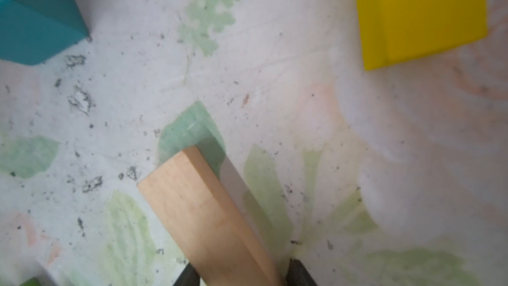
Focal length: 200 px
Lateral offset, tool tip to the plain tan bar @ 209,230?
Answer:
0.5 in left
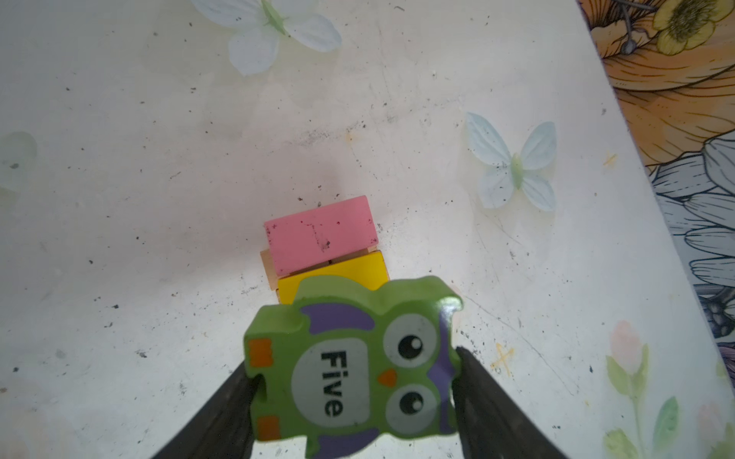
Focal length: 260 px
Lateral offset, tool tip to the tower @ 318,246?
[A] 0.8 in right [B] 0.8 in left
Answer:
[B] 0.8 in left
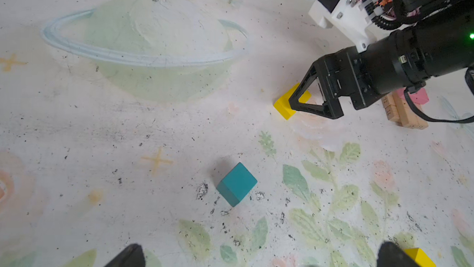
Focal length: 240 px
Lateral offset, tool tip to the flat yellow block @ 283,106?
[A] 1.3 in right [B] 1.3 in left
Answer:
[A] 1.3 in right
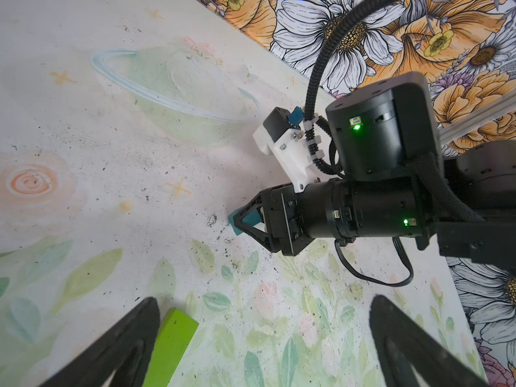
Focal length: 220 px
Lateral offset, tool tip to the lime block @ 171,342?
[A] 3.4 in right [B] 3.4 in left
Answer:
[B] 3.4 in left
